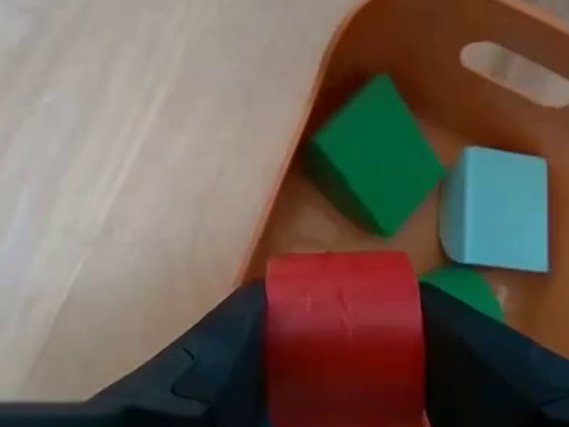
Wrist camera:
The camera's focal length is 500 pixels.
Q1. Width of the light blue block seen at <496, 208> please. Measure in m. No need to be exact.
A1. 0.03 m

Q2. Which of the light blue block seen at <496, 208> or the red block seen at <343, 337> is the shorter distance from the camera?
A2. the red block

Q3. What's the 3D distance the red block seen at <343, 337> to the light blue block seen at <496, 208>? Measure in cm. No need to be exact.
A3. 8 cm

